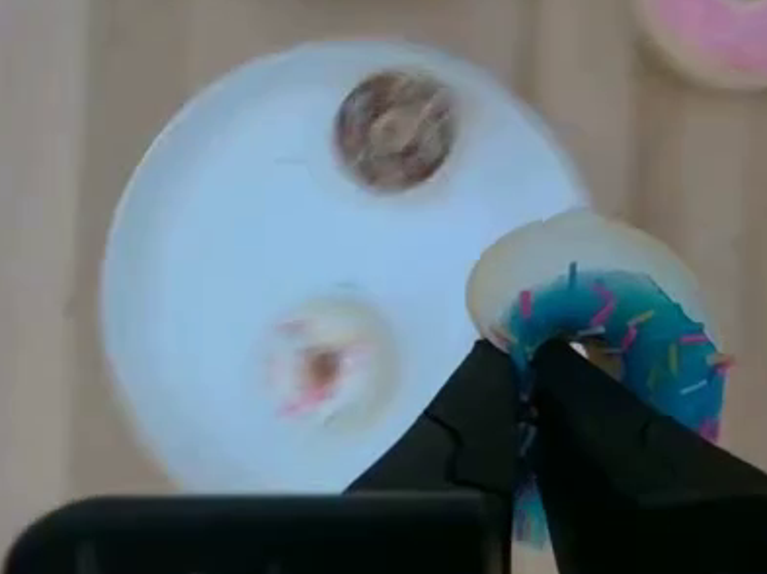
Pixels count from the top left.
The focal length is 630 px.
1. If a card slides sideways across the lens and the tiny white donut @ 317,360 is still visible after the tiny blue donut @ 615,332 is hidden, which side did the card come from, left or right?
right
2. Suppose the tiny white donut @ 317,360 gets carried past the tiny blue donut @ 615,332 to its far side. Would it go right or left across the image?
right
3. If the camera fired its flash, would the tiny blue donut @ 615,332 catch more of that light than the tiny brown donut @ 393,127?
yes
